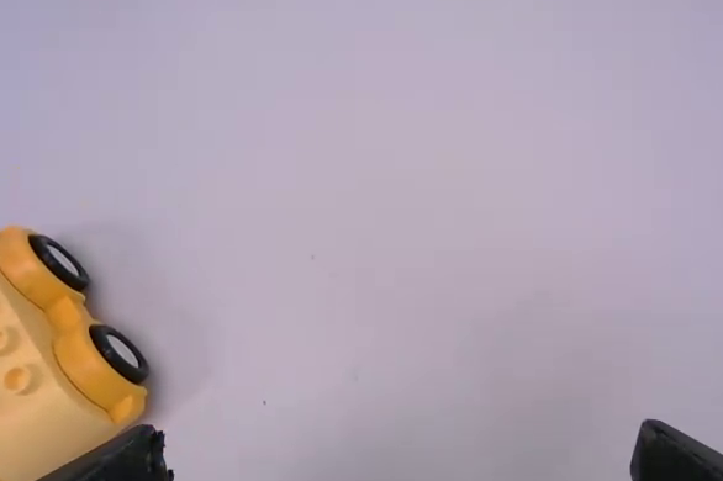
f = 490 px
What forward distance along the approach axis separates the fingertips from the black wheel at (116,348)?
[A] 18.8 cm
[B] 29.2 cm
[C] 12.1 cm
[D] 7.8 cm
D
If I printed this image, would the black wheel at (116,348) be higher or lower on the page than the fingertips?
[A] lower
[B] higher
B
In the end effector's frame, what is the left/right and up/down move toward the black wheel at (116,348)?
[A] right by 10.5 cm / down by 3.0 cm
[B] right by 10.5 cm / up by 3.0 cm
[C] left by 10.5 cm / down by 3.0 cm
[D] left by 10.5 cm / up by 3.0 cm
C
